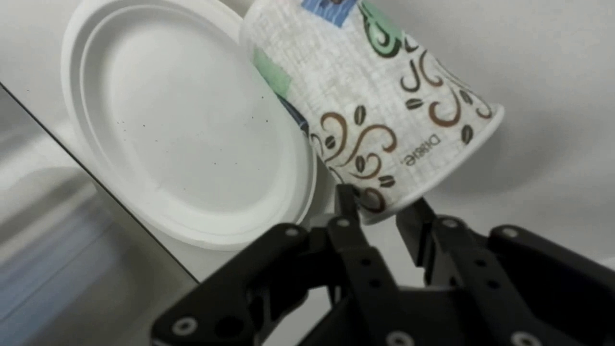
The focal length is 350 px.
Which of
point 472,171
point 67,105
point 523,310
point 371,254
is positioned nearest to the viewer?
point 523,310

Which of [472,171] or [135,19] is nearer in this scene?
[472,171]

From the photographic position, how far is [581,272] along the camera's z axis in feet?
0.328

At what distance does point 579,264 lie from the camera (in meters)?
0.104

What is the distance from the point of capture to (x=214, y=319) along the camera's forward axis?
0.273 feet

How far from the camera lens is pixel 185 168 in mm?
317

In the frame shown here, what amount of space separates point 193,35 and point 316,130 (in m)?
0.142

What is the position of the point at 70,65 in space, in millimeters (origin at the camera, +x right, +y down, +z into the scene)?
(-190, -87, 280)

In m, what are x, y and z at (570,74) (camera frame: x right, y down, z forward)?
(0.133, -0.051, 0.180)

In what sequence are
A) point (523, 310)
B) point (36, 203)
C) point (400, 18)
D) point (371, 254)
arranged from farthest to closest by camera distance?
point (36, 203) > point (400, 18) > point (371, 254) > point (523, 310)

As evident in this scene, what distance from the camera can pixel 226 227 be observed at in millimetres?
326

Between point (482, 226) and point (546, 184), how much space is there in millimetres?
48

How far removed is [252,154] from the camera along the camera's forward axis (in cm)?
28.0

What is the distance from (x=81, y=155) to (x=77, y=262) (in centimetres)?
10.9

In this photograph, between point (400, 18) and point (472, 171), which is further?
point (472, 171)

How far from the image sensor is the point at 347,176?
0.158 m

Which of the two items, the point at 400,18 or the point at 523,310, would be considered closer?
the point at 523,310

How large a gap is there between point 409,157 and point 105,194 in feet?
1.151

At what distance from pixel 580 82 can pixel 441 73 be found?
0.093 m

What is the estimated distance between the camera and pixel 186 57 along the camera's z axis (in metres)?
0.258

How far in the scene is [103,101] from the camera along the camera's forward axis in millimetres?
308

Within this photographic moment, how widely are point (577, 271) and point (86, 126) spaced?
35.7cm

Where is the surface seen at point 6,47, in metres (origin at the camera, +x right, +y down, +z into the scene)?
(-0.276, -0.115, 0.320)
